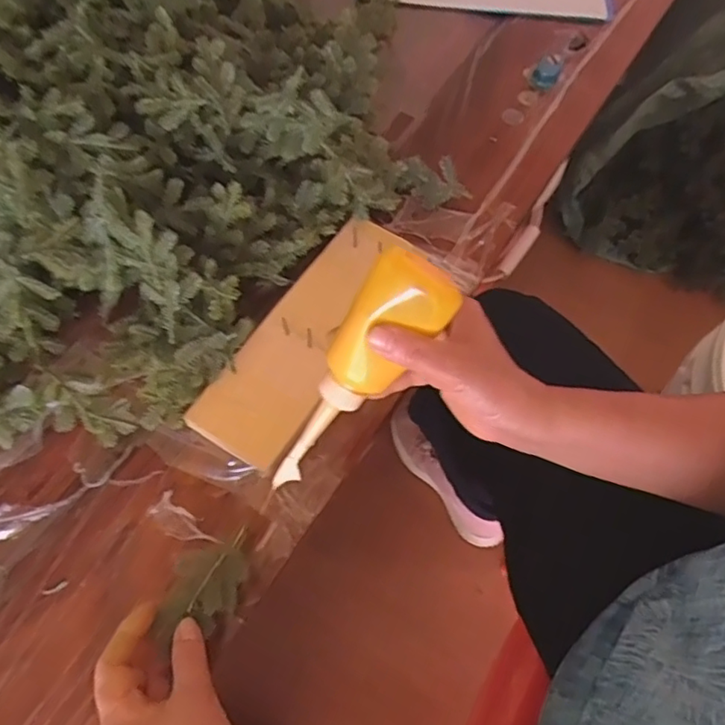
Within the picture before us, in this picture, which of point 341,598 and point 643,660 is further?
point 341,598

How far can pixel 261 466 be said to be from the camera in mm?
449

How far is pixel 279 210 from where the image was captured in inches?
21.25

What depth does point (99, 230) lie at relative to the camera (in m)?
0.44

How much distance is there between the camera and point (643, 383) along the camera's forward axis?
40.33 inches

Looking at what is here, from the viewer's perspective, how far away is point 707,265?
990mm

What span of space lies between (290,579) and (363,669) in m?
0.15

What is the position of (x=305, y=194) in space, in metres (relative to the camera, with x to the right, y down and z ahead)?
(-0.052, -0.154, 0.537)

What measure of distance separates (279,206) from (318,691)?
23.64 inches

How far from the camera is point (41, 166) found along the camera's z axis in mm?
466

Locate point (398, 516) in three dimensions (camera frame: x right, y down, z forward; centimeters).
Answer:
(5.3, 22.6, 86.0)

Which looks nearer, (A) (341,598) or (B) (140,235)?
(B) (140,235)

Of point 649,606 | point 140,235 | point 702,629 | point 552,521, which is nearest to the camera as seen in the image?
point 702,629

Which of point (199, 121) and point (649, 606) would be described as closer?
point (649, 606)

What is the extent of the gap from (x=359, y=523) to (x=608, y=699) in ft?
1.84

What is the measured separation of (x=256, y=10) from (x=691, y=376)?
0.61 meters

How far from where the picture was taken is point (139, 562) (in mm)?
428

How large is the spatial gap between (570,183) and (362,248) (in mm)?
641

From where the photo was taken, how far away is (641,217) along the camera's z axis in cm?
99.4

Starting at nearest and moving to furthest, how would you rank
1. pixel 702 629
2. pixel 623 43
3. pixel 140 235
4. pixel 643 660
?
1. pixel 702 629
2. pixel 643 660
3. pixel 140 235
4. pixel 623 43

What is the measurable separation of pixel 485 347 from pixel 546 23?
0.52 m

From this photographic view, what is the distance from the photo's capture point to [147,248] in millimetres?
456

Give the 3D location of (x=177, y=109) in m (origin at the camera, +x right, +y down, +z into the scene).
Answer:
(-0.153, -0.210, 0.487)
